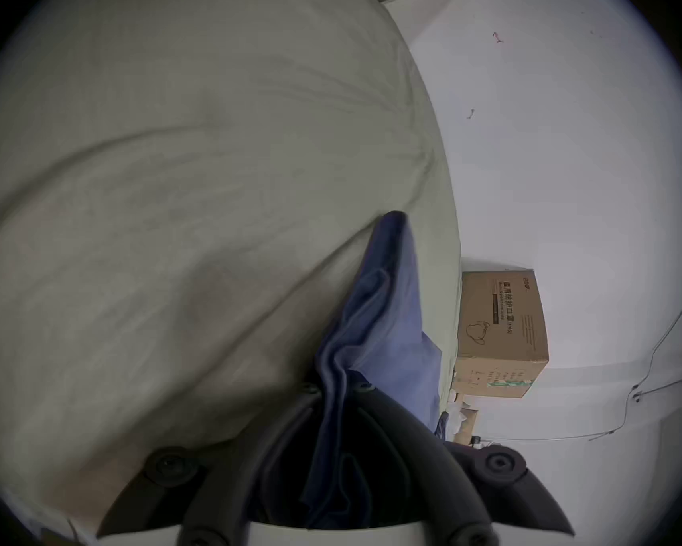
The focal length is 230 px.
Distance of the spot at column 393, row 428 from the lens? No need to be exact. Answer: 0.06 meters.
Compute the norm of the vector from the spot at column 360, row 407 to the spot at column 277, row 421. No need to be exact. Answer: 0.03 meters.
Could you estimate how far the spot at column 360, row 407 is from the camera? No need to be exact. Answer: 0.07 meters.
Estimate the real-world distance between the spot at column 369, row 391 and the spot at column 312, row 397. No need to be exact. Answer: 0.02 meters.
Calculate the distance from the spot at column 405, row 418 to the spot at column 272, row 424. No need to be exact. Answer: 0.04 meters.
The spot at column 272, row 424 — depth? No need to be exact. Answer: 0.06 meters.
i need the depth for the spot at column 277, row 421
No need to be exact. Answer: 0.06 meters.
